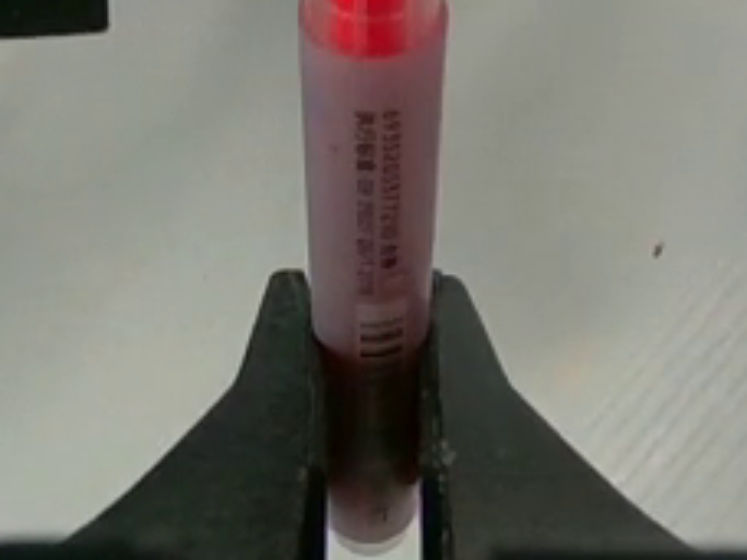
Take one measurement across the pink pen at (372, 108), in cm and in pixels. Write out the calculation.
Real size ≈ 1.0 cm
Endpoints: (306, 108), (440, 108)
Size in pixels = 440 - 306 = 134 px
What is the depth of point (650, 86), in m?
0.336
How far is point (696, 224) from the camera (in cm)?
32.0
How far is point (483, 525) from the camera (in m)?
0.081
